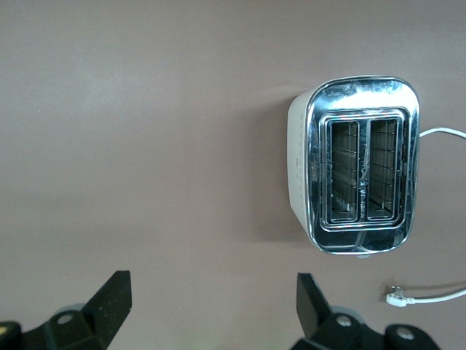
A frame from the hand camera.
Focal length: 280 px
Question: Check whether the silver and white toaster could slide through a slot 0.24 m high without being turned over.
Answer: yes

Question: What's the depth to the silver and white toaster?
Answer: 0.400 m

